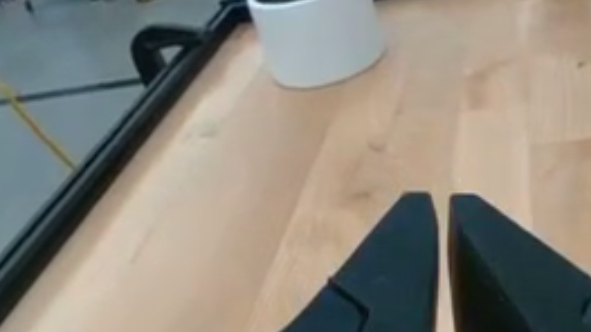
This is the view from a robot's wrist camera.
Is the spot at pixel (455, 120) less than 70cm away from where the picture was taken? yes
Is the spot at pixel (108, 34) less than 150cm away from where the picture was taken? no
Is the spot at pixel (580, 81) less than 80cm away from where the picture was taken? yes
Is the spot at pixel (61, 52) less than 600cm away from where the picture was taken? yes
Is the spot at pixel (131, 1) less than 300cm away from where the picture was taken? no
Is the spot at pixel (470, 164) less than 80cm away from where the picture was taken? yes
Say whether the spot at pixel (455, 126) is located less than 78cm from the camera that shot this. yes
